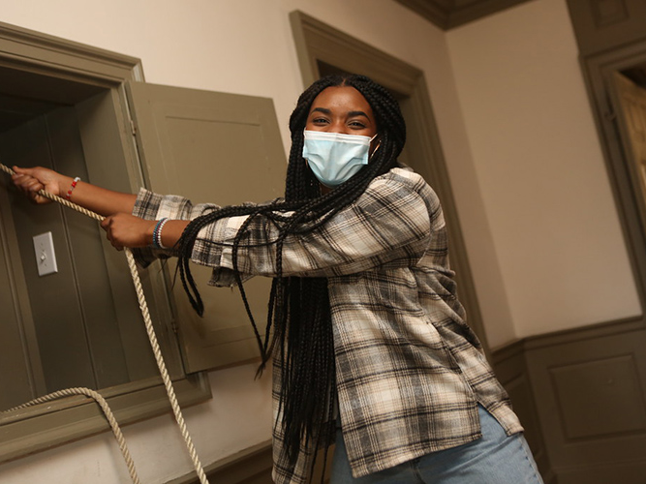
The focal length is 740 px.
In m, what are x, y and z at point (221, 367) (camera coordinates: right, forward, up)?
(-0.31, 2.28, -0.38)

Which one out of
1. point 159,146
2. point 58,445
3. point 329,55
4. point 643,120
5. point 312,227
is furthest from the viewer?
point 643,120

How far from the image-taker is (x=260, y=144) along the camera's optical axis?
2583 millimetres

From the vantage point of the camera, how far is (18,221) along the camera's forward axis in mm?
2474

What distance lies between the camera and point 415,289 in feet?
5.20

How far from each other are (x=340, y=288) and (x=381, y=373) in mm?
201

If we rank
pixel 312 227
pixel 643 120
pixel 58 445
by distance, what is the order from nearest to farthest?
pixel 312 227, pixel 58 445, pixel 643 120

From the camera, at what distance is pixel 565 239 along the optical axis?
454 centimetres

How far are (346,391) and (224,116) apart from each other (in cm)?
126

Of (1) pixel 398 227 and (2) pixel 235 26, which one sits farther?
(2) pixel 235 26

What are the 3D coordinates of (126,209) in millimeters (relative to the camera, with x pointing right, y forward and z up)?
(-487, 1838, 80)

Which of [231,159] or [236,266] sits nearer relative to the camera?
[236,266]

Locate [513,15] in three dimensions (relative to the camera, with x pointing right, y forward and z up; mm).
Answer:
(1213, 4711, 1438)

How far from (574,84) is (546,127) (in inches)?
11.7

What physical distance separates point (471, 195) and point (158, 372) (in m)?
2.93

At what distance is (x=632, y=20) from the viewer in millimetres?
4330

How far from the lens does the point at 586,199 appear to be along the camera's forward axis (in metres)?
4.48

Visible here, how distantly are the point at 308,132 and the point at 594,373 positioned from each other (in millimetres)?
3294

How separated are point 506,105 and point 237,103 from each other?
265cm

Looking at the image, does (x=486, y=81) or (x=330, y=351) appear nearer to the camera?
(x=330, y=351)

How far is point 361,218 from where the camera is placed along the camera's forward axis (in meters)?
1.51

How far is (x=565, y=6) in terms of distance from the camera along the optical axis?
4.55 metres

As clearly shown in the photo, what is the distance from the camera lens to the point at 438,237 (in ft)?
5.50
